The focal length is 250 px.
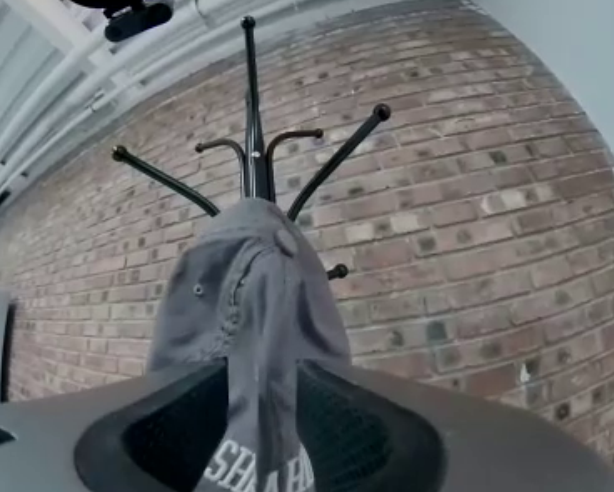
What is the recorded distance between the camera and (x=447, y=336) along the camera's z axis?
1.539ft

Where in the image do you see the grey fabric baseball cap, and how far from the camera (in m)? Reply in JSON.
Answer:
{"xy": [247, 306], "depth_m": 0.119}

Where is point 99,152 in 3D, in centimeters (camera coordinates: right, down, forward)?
(-112.0, -51.6, 102.7)

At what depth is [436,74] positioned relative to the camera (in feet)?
2.206

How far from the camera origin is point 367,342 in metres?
0.498

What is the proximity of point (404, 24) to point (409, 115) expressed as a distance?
0.542 m

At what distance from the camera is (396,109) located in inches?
26.01

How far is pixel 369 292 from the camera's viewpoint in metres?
0.529

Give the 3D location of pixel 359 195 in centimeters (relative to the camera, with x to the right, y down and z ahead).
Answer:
(12.8, -11.8, 60.3)

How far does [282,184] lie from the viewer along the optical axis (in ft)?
2.176

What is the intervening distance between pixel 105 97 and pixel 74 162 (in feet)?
1.646

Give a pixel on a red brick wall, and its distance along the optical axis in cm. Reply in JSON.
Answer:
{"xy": [484, 239], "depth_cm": 50.8}

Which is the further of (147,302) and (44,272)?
(44,272)

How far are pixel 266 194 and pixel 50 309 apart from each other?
1.199 m

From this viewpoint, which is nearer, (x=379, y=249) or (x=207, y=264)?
(x=207, y=264)

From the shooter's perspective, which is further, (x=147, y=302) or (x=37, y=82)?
(x=37, y=82)

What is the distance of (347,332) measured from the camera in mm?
514

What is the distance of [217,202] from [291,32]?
90.5cm

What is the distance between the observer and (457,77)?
65.1 centimetres

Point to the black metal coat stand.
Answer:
(247, 114)
